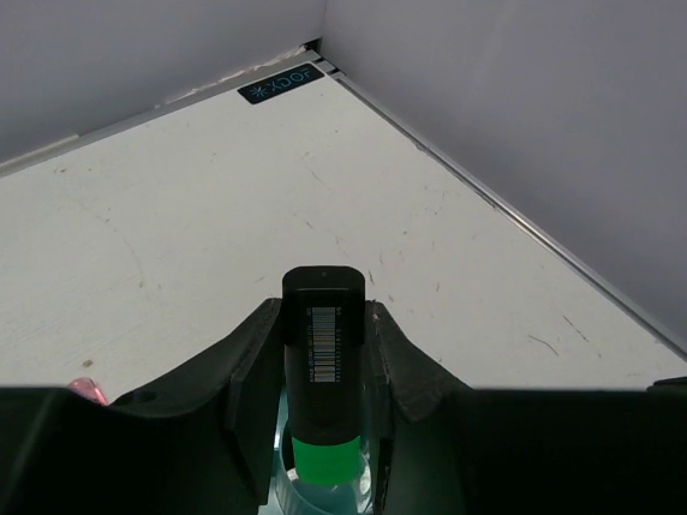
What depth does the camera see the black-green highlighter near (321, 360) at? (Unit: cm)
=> 14.6 centimetres
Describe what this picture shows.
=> A black gripper holds a dark object with a barcode and a green end over a clear cup on a scuffed white surface with grey walls behind it.
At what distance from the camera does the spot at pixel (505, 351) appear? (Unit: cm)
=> 39.6 centimetres
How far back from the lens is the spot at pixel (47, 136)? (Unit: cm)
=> 47.4 centimetres
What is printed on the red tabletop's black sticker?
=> The tabletop is white, not red; the sticker has blue lettering.
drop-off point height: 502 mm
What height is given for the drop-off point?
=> 502 mm
